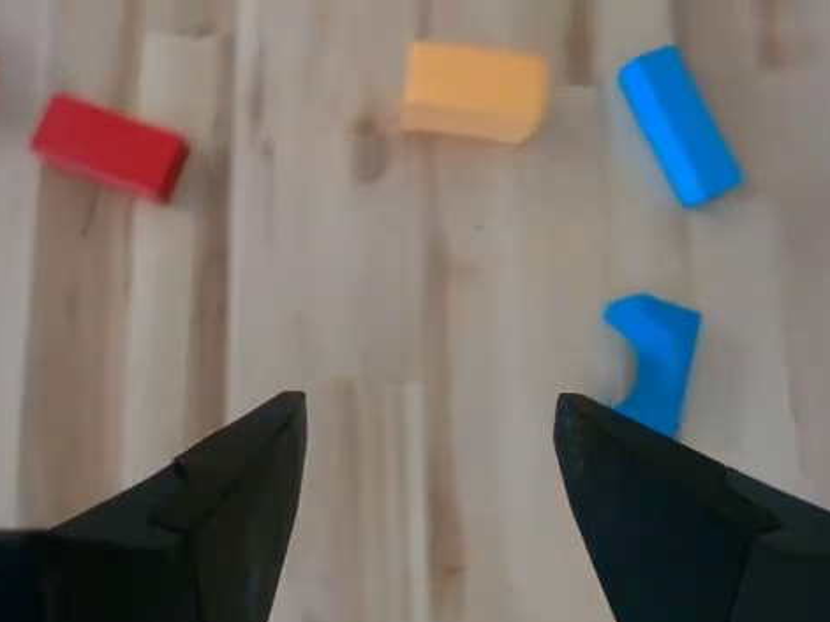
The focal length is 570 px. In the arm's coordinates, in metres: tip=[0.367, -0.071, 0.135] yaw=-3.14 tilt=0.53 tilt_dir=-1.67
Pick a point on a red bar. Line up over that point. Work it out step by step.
Red bar: pixel (108, 145)
Spot straight below the gripper: (395, 423)
Offset right in the image: about -0.126 m
Offset up in the image: about 0.119 m
Image right, in the arm's axes = (cos(yaw), sin(yaw)) = (cos(-3.14), sin(-3.14)) = (-1.000, -0.002)
Image up, in the arm's axes = (-sin(yaw), cos(yaw)) = (0.002, -1.000)
Move = offset right * image right + offset up * image up = -0.126 * (-1.000, -0.002) + 0.119 * (0.002, -1.000) = (0.126, -0.119) m
Target = tip + move = (0.367, -0.071) + (0.126, -0.119) = (0.493, -0.190) m
Length of the move = sqrt(0.126^2 + (-0.119)^2) = 0.173 m
Already lined up (within 0.02 m)? 0.173 >= 0.02, so no
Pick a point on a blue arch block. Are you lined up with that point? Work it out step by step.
Blue arch block: pixel (652, 358)
Spot straight below the gripper: (395, 423)
Offset right in the image: about 0.113 m
Offset up in the image: about 0.027 m
Image right, in the arm's axes = (cos(yaw), sin(yaw)) = (cos(-3.14), sin(-3.14)) = (-1.000, -0.002)
Image up, in the arm's axes = (-sin(yaw), cos(yaw)) = (0.002, -1.000)
Move = offset right * image right + offset up * image up = 0.113 * (-1.000, -0.002) + 0.027 * (0.002, -1.000) = (-0.113, -0.027) m
Target = tip + move = (0.367, -0.071) + (-0.113, -0.027) = (0.254, -0.098) m
Length of the move = sqrt((-0.113)^2 + (-0.027)^2) = 0.116 m
Lined up (within 0.02 m)? 0.116 >= 0.02, so no
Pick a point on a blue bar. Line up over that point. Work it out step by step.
Blue bar: pixel (679, 122)
Spot straight below the gripper: (395, 423)
Offset right in the image: about 0.133 m
Offset up in the image: about 0.138 m
Image right, in the arm's axes = (cos(yaw), sin(yaw)) = (cos(-3.14), sin(-3.14)) = (-1.000, -0.002)
Image up, in the arm's axes = (-sin(yaw), cos(yaw)) = (0.002, -1.000)
Move = offset right * image right + offset up * image up = 0.133 * (-1.000, -0.002) + 0.138 * (0.002, -1.000) = (-0.133, -0.138) m
Target = tip + move = (0.367, -0.071) + (-0.133, -0.138) = (0.234, -0.209) m
Length of the move = sqrt((-0.133)^2 + (-0.138)^2) = 0.192 m
Already lined up (within 0.02 m)? 0.192 >= 0.02, so no
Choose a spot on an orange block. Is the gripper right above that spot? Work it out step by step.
Orange block: pixel (474, 92)
Spot straight below the gripper: (395, 423)
Offset right in the image: about 0.034 m
Offset up in the image: about 0.142 m
Image right, in the arm's axes = (cos(yaw), sin(yaw)) = (cos(-3.14), sin(-3.14)) = (-1.000, -0.002)
Image up, in the arm's axes = (-sin(yaw), cos(yaw)) = (0.002, -1.000)
Move = offset right * image right + offset up * image up = 0.034 * (-1.000, -0.002) + 0.142 * (0.002, -1.000) = (-0.034, -0.142) m
Target = tip + move = (0.367, -0.071) + (-0.034, -0.142) = (0.333, -0.213) m
Length of the move = sqrt((-0.034)^2 + (-0.142)^2) = 0.146 m
Lined up (within 0.02 m)? 0.146 >= 0.02, so no
